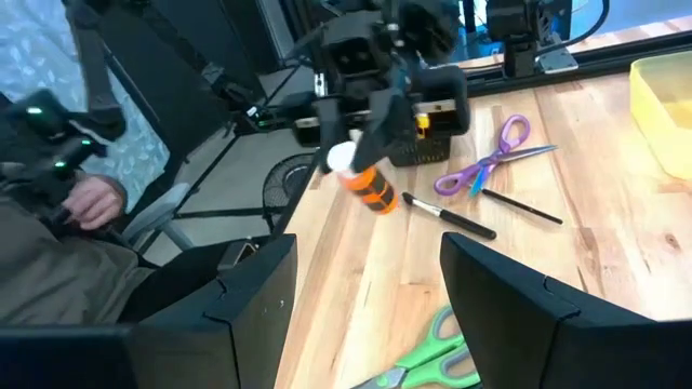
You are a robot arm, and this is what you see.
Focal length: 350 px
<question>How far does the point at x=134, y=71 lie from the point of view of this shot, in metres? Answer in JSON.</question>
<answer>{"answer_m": 2.465}</answer>
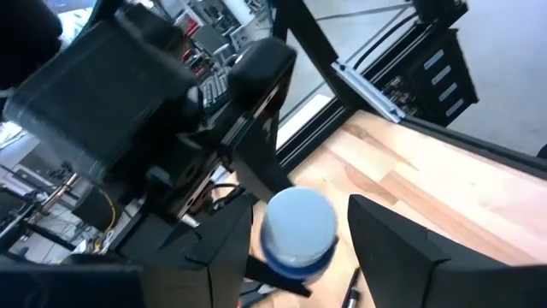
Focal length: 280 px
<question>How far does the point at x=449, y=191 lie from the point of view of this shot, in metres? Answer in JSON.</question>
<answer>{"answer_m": 0.308}</answer>
